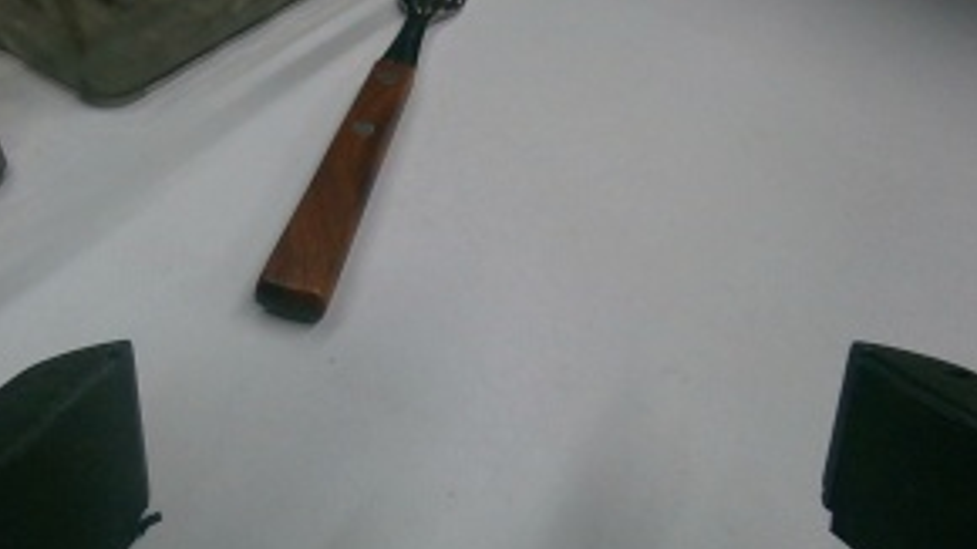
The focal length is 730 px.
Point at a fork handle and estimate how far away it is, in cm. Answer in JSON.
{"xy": [301, 274], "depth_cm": 16.5}
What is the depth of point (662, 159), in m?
0.224
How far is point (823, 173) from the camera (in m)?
0.231
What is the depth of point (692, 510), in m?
0.150
